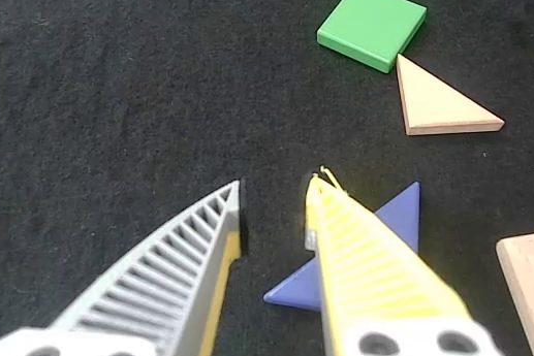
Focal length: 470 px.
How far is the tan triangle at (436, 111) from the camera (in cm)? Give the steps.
Real size ≈ 2.2 cm
Edge pixels: (422, 134), (452, 88)
Size in pixels = √((452 - 422)² + (134 - 88)²) = 55 px
Distance from the camera = focal length · real size / size in pixels = 470 · 2.2 / 55 = 18.8 cm
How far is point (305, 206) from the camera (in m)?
0.171
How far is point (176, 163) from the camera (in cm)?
18.7
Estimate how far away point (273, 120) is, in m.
0.193
